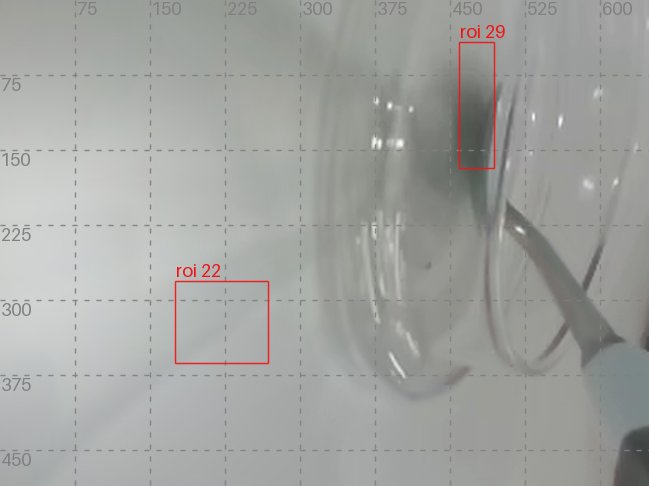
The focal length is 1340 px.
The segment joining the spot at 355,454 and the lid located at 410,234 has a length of 4cm.
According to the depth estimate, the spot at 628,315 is 39cm from the camera.
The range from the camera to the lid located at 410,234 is 22cm.
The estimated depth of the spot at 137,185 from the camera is 14cm.
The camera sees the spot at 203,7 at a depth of 15cm.
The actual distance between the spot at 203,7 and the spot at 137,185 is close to 2cm.
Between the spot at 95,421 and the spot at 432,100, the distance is 9cm.
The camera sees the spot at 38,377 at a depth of 13cm.
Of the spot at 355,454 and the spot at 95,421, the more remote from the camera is the spot at 355,454.
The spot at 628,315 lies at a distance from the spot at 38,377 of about 28cm.
